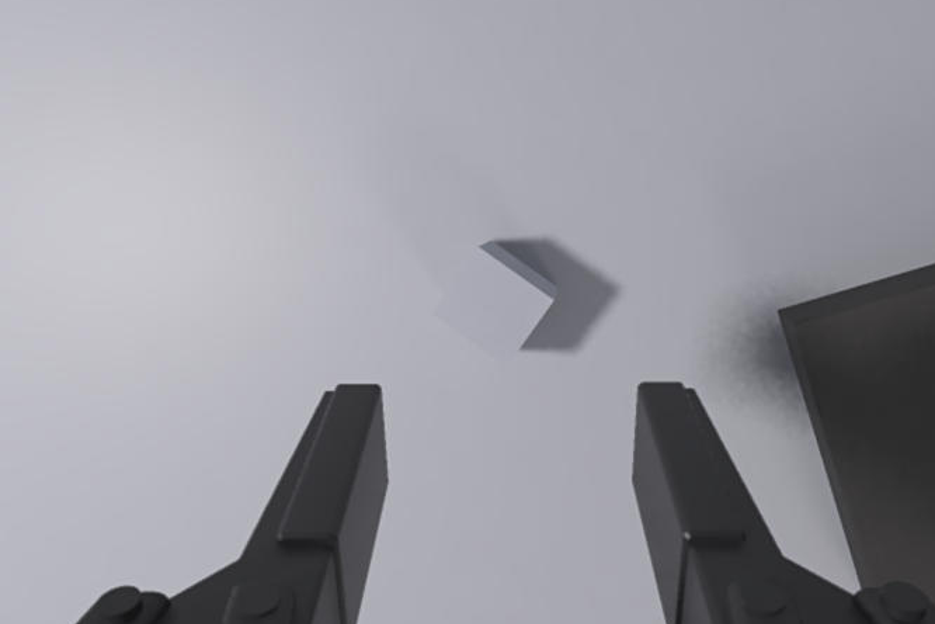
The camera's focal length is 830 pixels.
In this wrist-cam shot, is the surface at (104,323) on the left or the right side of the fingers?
left
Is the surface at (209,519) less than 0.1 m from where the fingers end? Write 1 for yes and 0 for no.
0
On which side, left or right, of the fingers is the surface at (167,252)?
left
